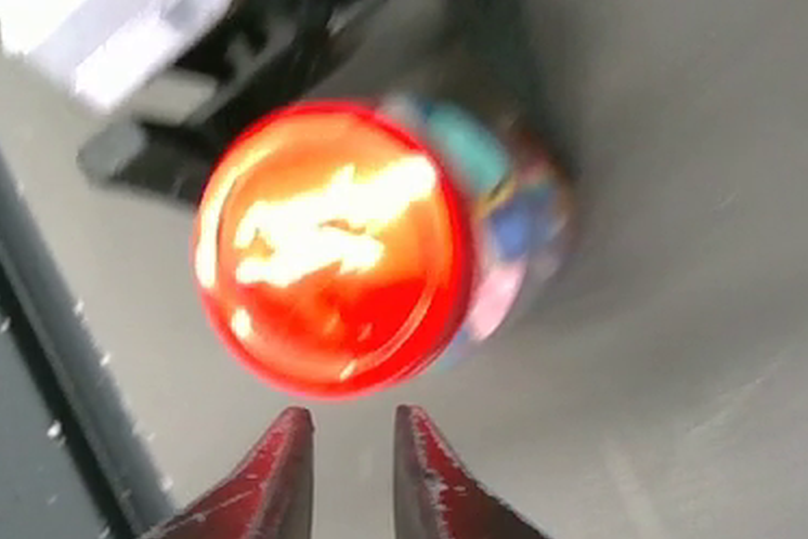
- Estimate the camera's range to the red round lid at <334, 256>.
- 179 mm
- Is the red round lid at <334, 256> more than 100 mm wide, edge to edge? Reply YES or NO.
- NO
